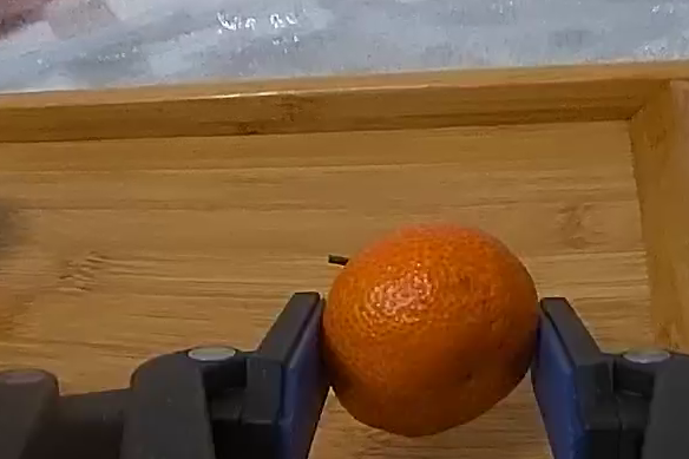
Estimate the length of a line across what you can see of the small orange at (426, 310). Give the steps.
Actual span ≈ 3.2 cm
Edge pixels: (398, 230), (465, 423)
Span in pixels = √((465 - 398)² + (423 - 230)²) = 204 px
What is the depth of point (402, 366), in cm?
12.3
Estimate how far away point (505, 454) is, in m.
0.178
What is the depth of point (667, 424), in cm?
8.2
